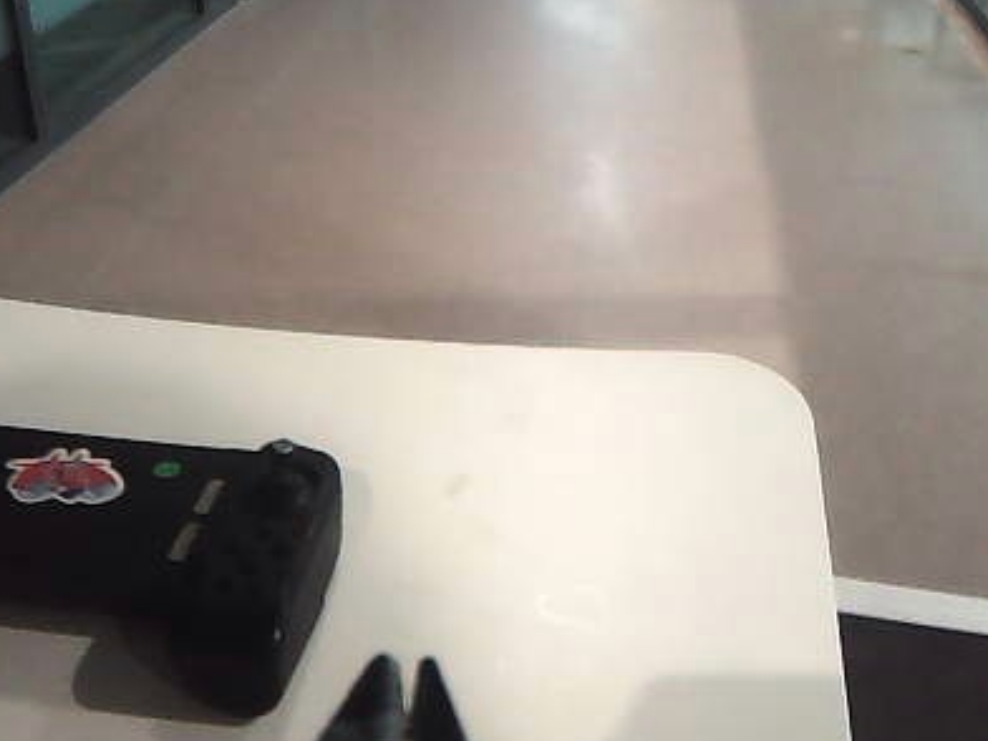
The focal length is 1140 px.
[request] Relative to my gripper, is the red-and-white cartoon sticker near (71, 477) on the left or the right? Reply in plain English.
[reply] The side of the gripper that the red-and-white cartoon sticker near (71, 477) is on is the left.
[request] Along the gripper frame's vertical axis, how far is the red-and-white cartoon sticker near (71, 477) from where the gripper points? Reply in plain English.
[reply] The TCP, moving up or down in gripper coordinates to center on the red-and-white cartoon sticker near (71, 477), needs to go 24.3 centimeters down.
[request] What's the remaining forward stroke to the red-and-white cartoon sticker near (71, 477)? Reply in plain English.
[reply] For the fingertips to be even with the red-and-white cartoon sticker near (71, 477), the arm must advance 27.4 centimeters.
